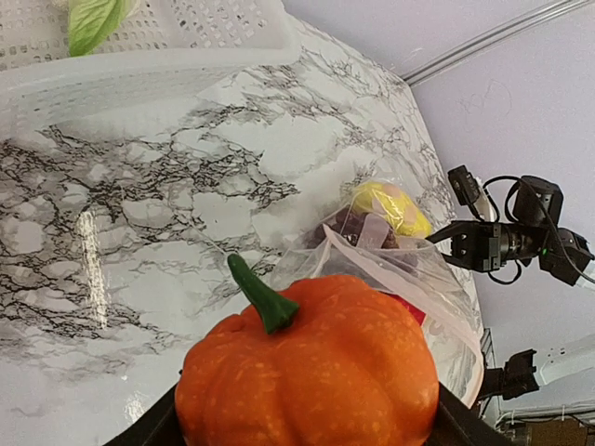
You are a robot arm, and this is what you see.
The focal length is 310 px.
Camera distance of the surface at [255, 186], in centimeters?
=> About 29.0 cm
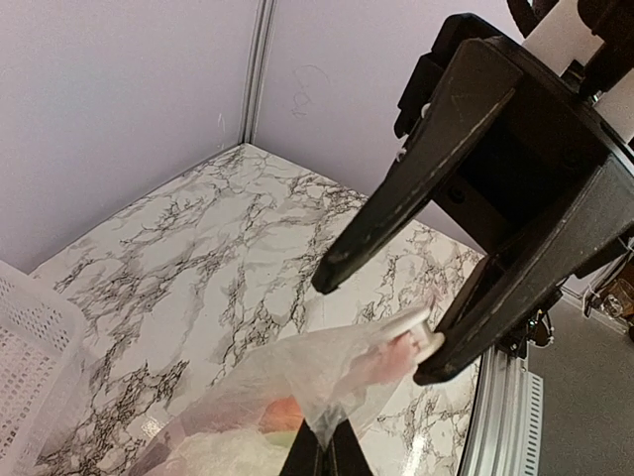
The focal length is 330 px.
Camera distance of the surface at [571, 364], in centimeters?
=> About 52.2 cm
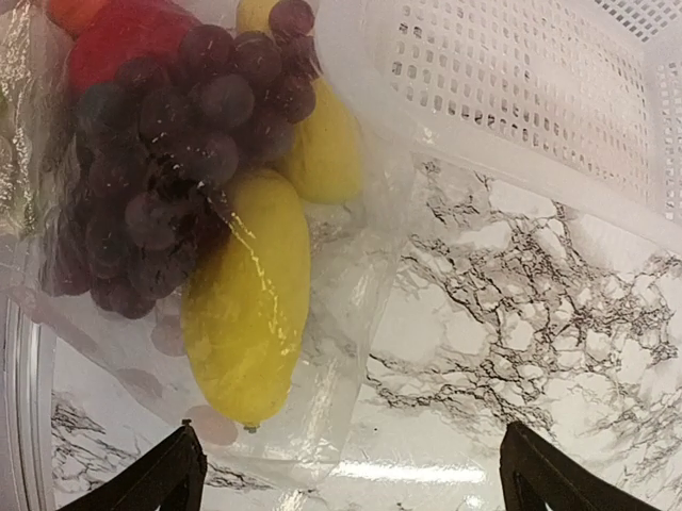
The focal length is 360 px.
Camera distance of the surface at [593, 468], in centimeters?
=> About 25.2 cm
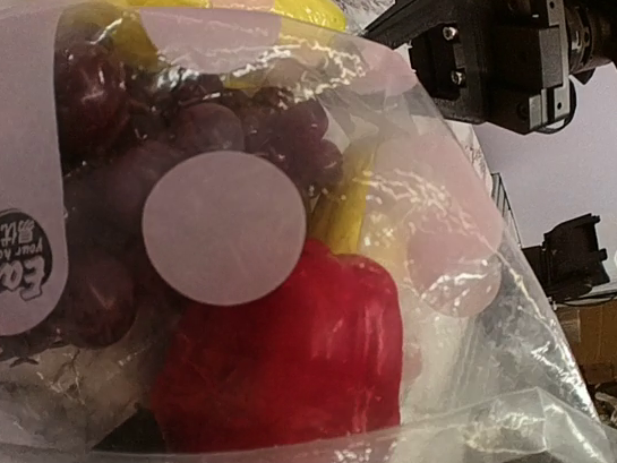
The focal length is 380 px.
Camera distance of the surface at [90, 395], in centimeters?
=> About 10.1 cm
